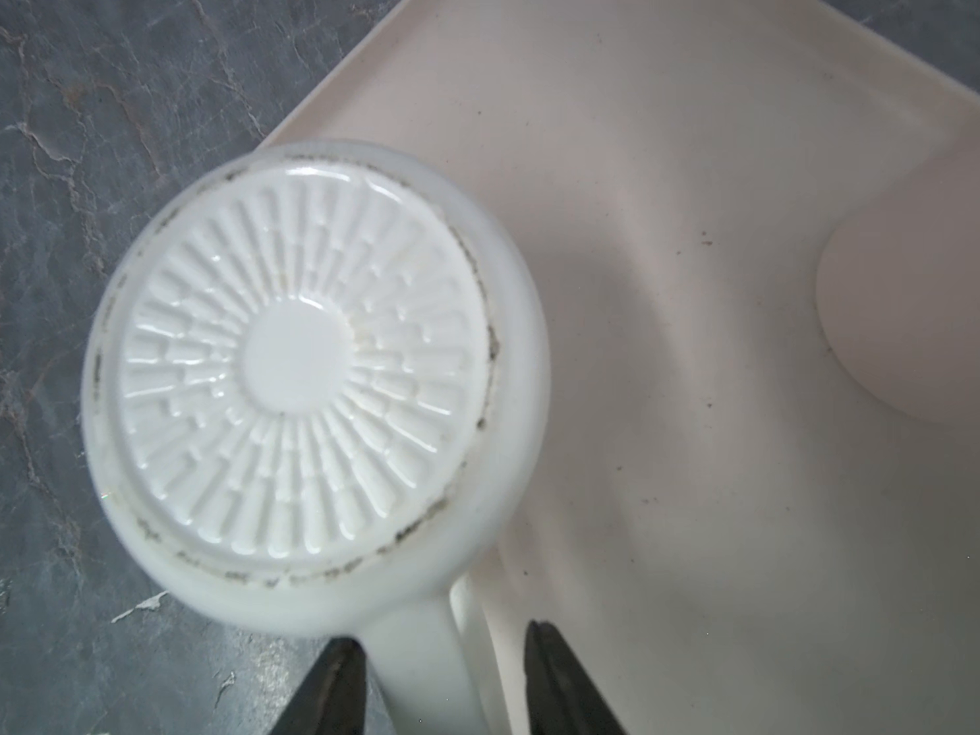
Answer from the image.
Would shoving the white mug leftward bring it closer to the middle of the picture?
A. yes
B. no
B. no
If someone blew on the white mug from the side facing the middle of the photo, which way would it drift in the image, right or left?
A. right
B. left
B. left
